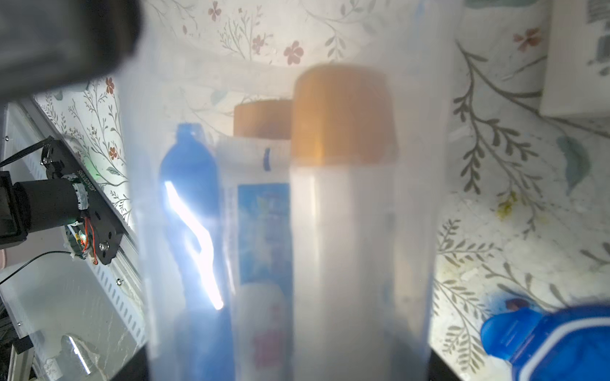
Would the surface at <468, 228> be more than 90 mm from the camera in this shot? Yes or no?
yes
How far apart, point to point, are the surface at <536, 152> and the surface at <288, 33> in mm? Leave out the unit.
167
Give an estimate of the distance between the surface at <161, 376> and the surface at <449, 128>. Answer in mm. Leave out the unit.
173
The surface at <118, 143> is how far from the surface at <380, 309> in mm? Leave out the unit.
347
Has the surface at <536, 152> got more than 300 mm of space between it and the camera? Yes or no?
no
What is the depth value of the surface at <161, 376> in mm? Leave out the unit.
76
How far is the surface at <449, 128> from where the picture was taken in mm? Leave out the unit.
149
